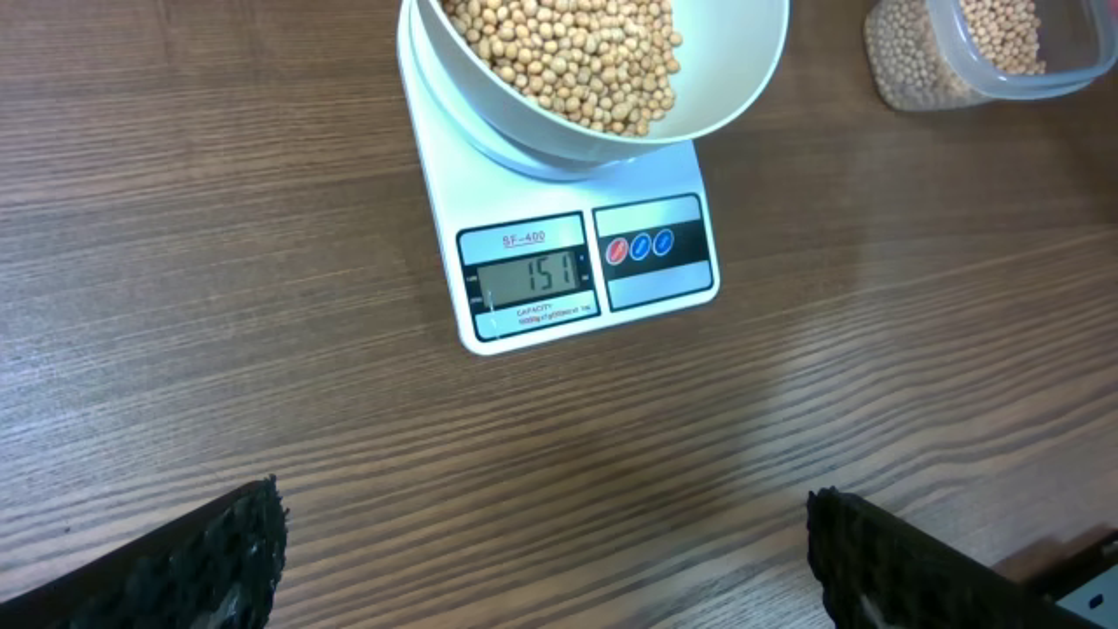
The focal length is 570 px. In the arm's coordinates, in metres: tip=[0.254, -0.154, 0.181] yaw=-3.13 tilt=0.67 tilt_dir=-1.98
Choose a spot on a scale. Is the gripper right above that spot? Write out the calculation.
Scale: pixel (577, 243)
Going straight down, the gripper lands at: (437, 440)
Error right in the picture ≈ 0.064 m
Error up in the picture ≈ 0.099 m
Picture right, in the arm's axes = (cos(yaw), sin(yaw)) = (cos(-3.13), sin(-3.13)) = (-1.000, -0.012)
Picture up, in the arm's axes = (-sin(yaw), cos(yaw)) = (0.012, -1.000)
Move = error right · picture right + error up · picture up = 0.064 · (-1.000, -0.012) + 0.099 · (0.012, -1.000) = (-0.063, -0.100) m
New position = tip + move = (0.254, -0.154) + (-0.063, -0.100) = (0.191, -0.254) m
Length of the move = √((-0.063)² + (-0.100)²) = 0.118 m
Lined up (within 0.02 m)? 0.118 ≥ 0.02, so no
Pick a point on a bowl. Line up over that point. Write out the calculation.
Bowl: pixel (736, 28)
Going straight down, the gripper lands at: (437, 440)
Error right in the picture ≈ 0.124 m
Error up in the picture ≈ 0.197 m
Picture right, in the arm's axes = (cos(yaw), sin(yaw)) = (cos(-3.13), sin(-3.13)) = (-1.000, -0.012)
Picture up, in the arm's axes = (-sin(yaw), cos(yaw)) = (0.012, -1.000)
Move = error right · picture right + error up · picture up = 0.124 · (-1.000, -0.012) + 0.197 · (0.012, -1.000) = (-0.122, -0.198) m
New position = tip + move = (0.254, -0.154) + (-0.122, -0.198) = (0.132, -0.352) m
Length of the move = √((-0.122)² + (-0.198)²) = 0.233 m
Lined up before moving (within 0.02 m)? 0.233 ≥ 0.02, so no
